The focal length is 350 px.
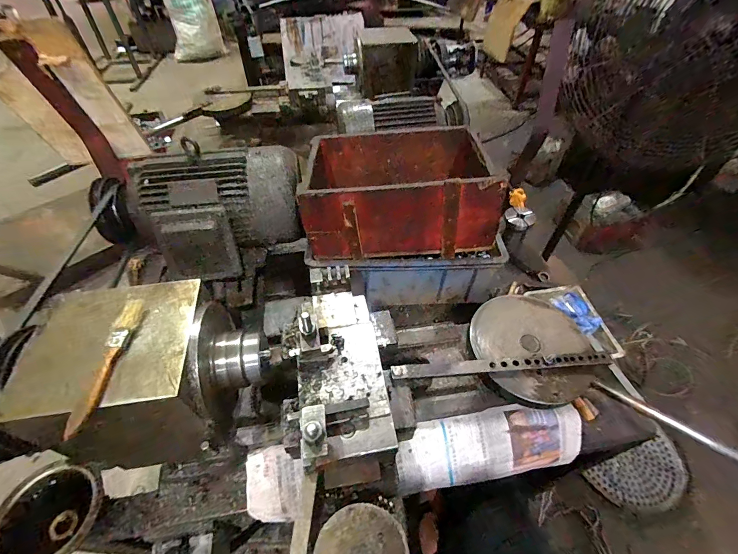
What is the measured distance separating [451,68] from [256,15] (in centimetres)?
181.7

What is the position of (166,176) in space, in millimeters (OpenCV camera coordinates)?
(-365, -182, 629)

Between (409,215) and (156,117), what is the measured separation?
85.97 inches

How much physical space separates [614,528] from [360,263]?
123.6 centimetres

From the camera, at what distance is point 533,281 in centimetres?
82.4

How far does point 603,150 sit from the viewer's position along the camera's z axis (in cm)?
206.2

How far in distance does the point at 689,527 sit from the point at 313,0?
10.551ft

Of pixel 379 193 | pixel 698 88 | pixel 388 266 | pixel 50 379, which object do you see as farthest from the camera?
pixel 698 88

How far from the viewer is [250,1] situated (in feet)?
7.381

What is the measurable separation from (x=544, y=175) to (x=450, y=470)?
228.0 cm

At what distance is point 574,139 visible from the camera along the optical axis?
2224 millimetres

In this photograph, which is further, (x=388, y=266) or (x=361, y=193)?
(x=388, y=266)

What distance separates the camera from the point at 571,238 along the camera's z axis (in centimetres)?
191.1

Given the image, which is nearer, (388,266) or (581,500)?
(388,266)

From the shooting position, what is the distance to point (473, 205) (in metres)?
0.602

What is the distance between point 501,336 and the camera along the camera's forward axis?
1.888ft

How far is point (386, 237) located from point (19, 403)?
1.735ft

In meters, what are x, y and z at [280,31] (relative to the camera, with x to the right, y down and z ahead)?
(-0.610, -1.683, 2.394)

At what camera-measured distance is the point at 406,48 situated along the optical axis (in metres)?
1.139

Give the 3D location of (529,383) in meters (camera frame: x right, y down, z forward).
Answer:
(0.239, 0.159, 0.517)

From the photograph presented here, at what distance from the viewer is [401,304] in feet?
2.514

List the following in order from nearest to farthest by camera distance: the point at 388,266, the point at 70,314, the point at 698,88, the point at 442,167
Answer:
the point at 70,314 → the point at 388,266 → the point at 442,167 → the point at 698,88

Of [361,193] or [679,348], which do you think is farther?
[679,348]
